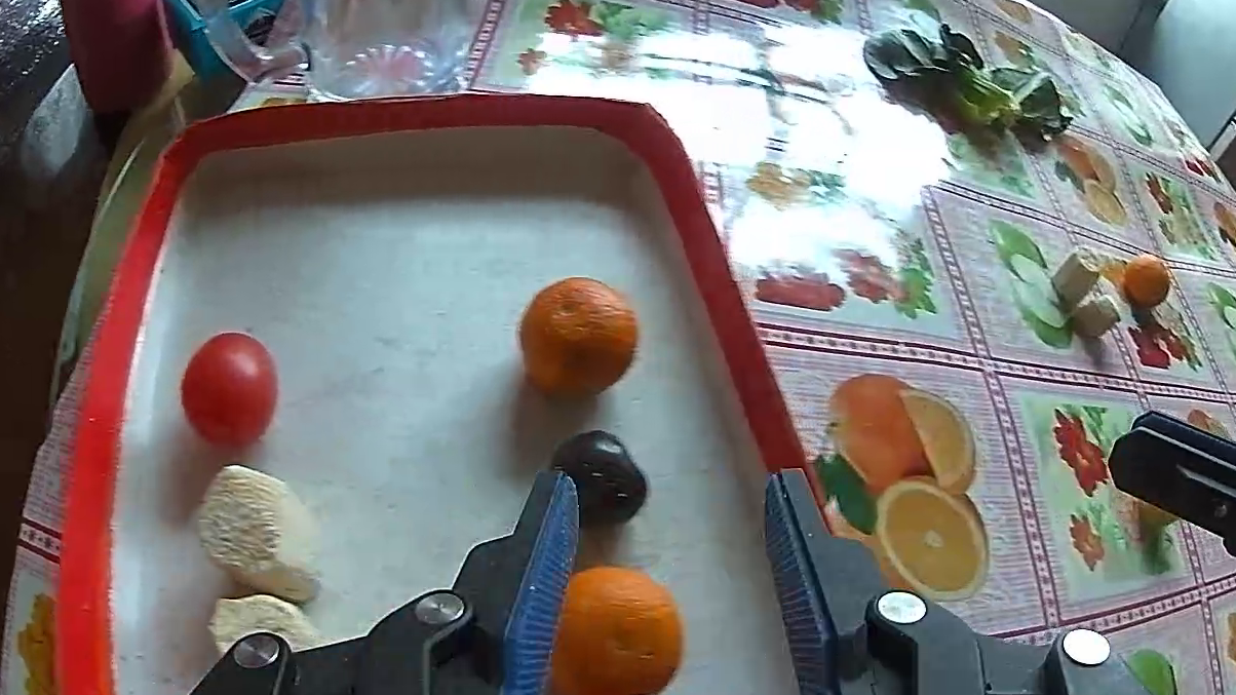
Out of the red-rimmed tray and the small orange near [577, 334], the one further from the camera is the red-rimmed tray.
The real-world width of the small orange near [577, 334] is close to 3.5 cm.
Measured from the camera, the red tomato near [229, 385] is 14.7 cm away.
